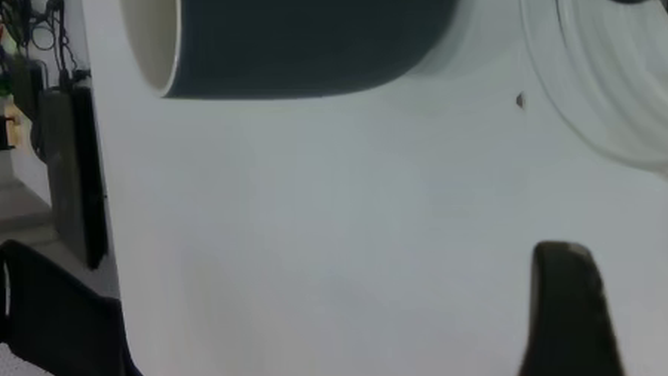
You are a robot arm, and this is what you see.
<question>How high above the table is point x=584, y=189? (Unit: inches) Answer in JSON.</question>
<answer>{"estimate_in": 0.0}</answer>
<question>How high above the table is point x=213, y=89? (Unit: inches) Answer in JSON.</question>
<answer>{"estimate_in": 2.9}</answer>
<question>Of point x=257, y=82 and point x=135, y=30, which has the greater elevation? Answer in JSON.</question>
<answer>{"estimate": "point x=135, y=30"}</answer>
